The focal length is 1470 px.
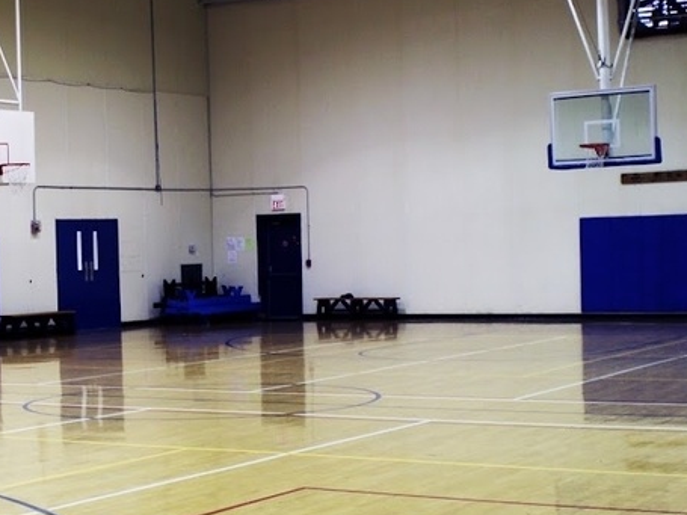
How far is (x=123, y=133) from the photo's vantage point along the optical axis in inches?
1230

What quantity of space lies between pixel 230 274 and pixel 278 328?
3810mm

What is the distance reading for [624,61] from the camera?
96.1ft

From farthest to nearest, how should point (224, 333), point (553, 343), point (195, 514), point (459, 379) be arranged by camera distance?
point (224, 333) > point (553, 343) > point (459, 379) > point (195, 514)

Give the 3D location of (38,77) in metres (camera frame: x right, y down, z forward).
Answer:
(-6.08, -3.59, 28.99)

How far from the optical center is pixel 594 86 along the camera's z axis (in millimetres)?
29605

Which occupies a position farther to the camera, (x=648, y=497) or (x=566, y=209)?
(x=566, y=209)

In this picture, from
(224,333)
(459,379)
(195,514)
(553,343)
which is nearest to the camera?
(195,514)

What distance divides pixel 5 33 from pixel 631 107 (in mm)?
11870

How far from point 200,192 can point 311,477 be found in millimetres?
23184

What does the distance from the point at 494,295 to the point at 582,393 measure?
14.6m

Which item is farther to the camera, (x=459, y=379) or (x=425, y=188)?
(x=425, y=188)

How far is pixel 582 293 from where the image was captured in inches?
1176

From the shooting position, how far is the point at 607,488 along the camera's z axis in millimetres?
10120

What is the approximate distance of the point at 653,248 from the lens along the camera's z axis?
95.9 ft

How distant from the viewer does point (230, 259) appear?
33.7 m

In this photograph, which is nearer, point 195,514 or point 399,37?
point 195,514

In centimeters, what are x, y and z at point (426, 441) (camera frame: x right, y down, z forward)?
(71, 159, 1274)

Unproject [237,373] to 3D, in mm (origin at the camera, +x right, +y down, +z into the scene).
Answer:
(-1426, 1568, 19716)

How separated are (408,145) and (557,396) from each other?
16.1 metres

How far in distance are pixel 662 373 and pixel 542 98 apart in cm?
1285

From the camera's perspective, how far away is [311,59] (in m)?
32.8

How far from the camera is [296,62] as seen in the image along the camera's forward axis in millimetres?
33028
